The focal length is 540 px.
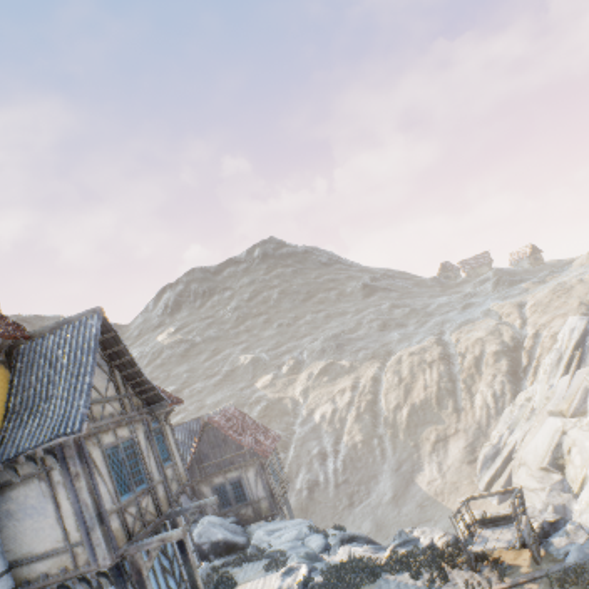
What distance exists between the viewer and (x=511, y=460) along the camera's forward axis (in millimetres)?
42553

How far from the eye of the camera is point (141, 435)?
15.3 m

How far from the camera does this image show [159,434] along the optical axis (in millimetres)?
19210

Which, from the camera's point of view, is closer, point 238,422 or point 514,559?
point 514,559

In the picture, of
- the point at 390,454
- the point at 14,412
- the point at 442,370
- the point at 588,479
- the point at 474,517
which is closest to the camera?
the point at 14,412

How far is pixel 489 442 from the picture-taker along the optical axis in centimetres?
4669

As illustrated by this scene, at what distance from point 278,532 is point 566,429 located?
25138mm

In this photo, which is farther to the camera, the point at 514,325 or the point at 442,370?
the point at 514,325

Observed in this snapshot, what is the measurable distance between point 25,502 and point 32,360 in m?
3.61

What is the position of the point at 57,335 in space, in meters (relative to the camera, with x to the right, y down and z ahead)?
(-6.27, 1.16, 14.36)

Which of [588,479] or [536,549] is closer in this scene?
[536,549]

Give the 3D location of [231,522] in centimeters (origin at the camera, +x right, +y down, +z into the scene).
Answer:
(-302, 1122, 2541)

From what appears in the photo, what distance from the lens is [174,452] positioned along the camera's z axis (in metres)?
19.8

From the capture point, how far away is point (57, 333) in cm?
1441

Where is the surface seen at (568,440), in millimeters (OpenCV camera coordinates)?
(19390, 10502, 36728)

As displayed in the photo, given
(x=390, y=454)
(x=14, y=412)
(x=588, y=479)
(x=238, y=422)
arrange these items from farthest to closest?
(x=390, y=454) > (x=588, y=479) > (x=238, y=422) > (x=14, y=412)

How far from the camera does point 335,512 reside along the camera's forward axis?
157ft

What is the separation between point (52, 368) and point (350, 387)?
189 ft

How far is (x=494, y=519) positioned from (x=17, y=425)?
12.7 metres

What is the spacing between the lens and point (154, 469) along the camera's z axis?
15327 mm

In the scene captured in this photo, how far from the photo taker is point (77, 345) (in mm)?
13767

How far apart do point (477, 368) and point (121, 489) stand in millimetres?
51111

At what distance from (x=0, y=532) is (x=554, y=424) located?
1488 inches
